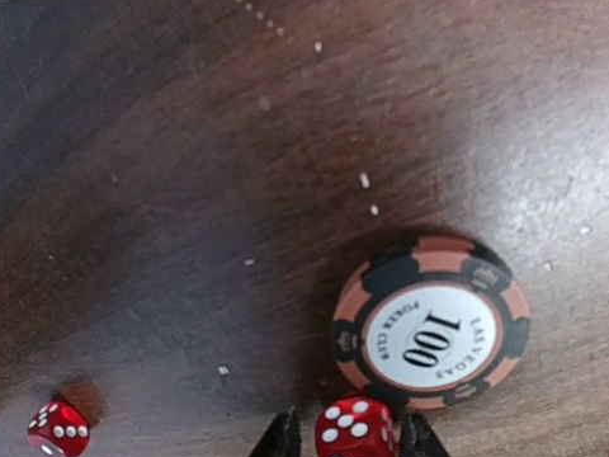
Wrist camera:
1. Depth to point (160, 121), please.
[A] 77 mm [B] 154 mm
A
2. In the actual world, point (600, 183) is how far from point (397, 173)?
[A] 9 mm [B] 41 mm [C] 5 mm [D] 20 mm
B
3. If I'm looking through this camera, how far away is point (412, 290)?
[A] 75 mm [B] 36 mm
A
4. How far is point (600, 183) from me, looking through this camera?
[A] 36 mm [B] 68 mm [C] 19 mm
B
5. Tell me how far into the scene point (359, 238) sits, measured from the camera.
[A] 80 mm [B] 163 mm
A
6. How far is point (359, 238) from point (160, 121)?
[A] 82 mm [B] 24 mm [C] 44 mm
C
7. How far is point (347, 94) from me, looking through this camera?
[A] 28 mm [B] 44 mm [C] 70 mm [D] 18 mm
C
